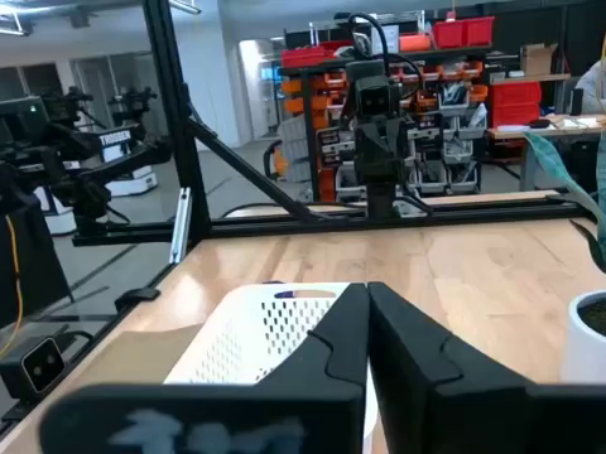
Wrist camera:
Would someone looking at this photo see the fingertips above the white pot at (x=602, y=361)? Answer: Yes.
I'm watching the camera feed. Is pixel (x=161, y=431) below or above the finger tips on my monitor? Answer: Pixel (x=161, y=431) appears below the finger tips in the picture.
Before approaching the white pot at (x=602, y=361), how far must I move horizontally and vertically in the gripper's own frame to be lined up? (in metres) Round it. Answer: Move the gripper 0.20 metres to the right and 0.15 metres down.
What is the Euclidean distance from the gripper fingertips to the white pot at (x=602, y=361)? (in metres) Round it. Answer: Around 0.30 metres to the white pot at (x=602, y=361).
